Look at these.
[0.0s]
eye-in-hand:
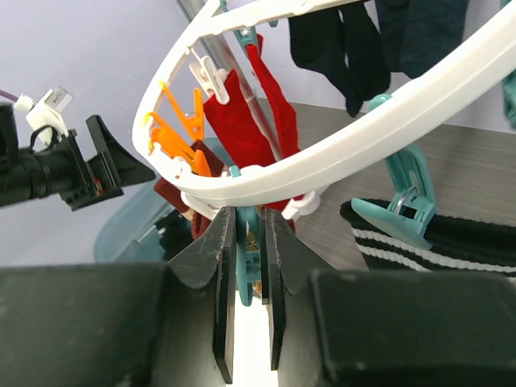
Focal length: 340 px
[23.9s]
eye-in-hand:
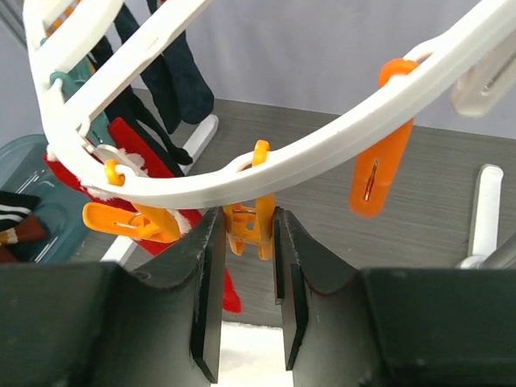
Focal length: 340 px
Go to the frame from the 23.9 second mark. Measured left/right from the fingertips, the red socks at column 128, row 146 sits 94 mm left.
